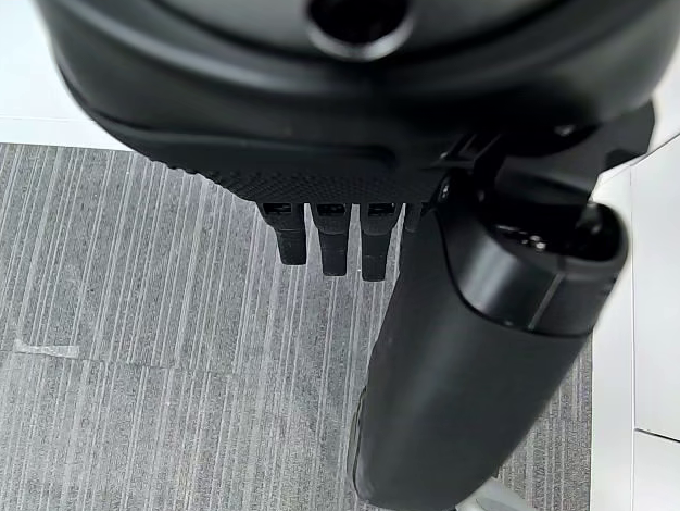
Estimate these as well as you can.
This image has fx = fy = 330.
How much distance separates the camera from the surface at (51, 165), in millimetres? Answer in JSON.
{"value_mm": 643}
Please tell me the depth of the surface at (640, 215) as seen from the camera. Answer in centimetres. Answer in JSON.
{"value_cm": 49.2}
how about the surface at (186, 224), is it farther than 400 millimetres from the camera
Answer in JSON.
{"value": true}
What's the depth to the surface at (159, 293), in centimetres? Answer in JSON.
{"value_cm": 59.3}
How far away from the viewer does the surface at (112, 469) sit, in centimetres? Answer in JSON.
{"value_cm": 55.5}
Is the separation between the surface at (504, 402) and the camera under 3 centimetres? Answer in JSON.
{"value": false}
